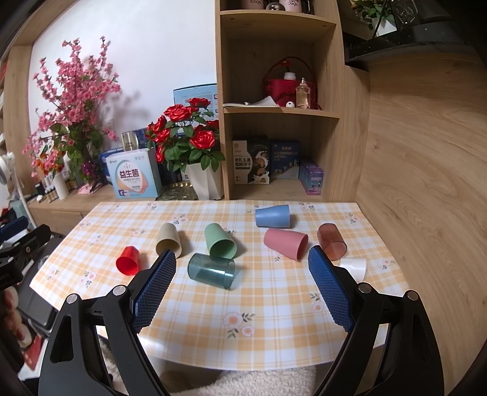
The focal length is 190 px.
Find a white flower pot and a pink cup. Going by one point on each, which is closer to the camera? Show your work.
White flower pot: at (207, 182), depth ~ 73.0 cm
Pink cup: at (291, 244), depth ~ 43.8 cm
Comparison: 43.8 < 73.0
Closer: pink cup
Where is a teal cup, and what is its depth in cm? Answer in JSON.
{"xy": [213, 271], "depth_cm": 37.4}
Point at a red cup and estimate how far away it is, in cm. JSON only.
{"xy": [127, 263], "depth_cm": 43.0}
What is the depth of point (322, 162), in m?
0.776
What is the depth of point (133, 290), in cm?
7.0
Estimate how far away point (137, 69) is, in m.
0.782
